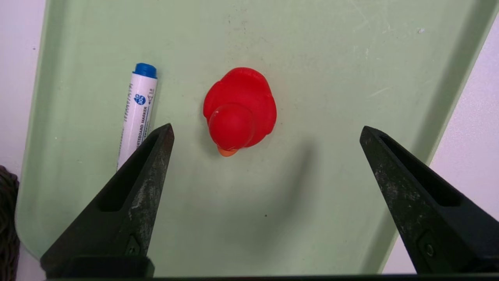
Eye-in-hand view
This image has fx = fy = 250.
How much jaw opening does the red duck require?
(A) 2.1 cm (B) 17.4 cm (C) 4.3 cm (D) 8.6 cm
C

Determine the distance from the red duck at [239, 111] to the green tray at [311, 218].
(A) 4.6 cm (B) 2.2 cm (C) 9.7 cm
C

